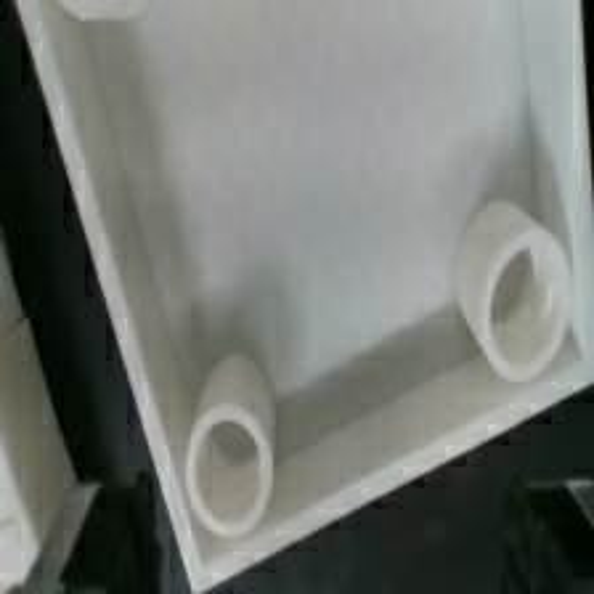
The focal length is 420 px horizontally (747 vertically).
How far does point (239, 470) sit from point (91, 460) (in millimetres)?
68

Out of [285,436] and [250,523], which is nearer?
[250,523]

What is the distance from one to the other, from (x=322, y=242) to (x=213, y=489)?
0.232 ft

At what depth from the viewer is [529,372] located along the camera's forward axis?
15.3 cm

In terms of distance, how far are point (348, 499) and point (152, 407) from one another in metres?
0.076

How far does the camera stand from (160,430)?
0.153 m

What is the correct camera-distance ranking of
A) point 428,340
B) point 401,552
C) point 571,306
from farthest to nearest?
point 401,552 → point 428,340 → point 571,306

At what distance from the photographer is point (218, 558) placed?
16.5 centimetres

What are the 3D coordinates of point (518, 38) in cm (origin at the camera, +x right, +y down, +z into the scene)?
(8.1, -5.4, 15.8)

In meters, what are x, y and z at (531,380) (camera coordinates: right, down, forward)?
(0.086, 0.019, 0.157)

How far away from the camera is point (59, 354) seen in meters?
0.178

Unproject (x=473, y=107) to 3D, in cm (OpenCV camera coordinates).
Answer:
(6.6, -4.0, 16.2)

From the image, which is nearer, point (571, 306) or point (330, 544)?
point (571, 306)

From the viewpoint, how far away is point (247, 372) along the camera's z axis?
0.169m

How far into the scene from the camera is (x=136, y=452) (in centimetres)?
18.7

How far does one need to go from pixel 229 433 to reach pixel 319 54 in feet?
0.316

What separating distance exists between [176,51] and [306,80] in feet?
0.158

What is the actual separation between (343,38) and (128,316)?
0.096 meters

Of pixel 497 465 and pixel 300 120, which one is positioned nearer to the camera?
pixel 300 120

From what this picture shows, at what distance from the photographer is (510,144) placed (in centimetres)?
16.4

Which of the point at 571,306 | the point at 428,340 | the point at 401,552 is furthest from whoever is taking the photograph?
the point at 401,552

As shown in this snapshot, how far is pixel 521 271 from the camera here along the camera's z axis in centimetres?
17.0

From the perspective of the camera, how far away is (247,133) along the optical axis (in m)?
0.161
